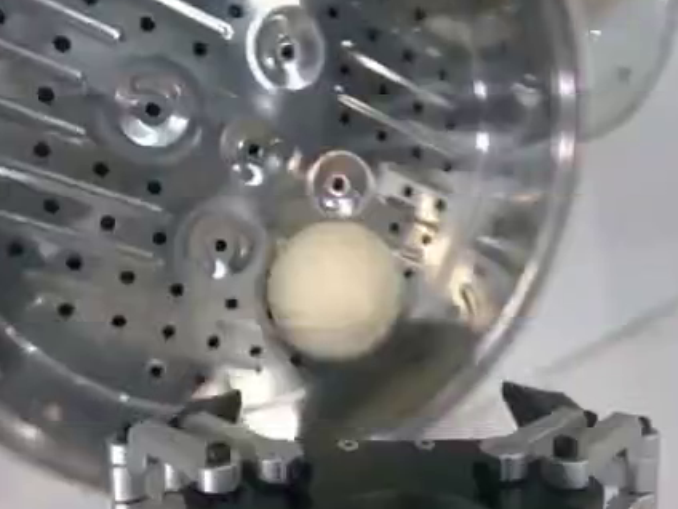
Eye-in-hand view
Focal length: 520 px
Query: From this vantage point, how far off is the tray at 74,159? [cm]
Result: Around 23.9 cm.
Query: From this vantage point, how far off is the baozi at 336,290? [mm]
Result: 258 mm.
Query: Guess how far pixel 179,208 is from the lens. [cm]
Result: That's 26.1 cm.
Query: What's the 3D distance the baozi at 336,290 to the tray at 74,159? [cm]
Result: Around 13.5 cm, point to point.
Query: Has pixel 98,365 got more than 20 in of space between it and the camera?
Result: no
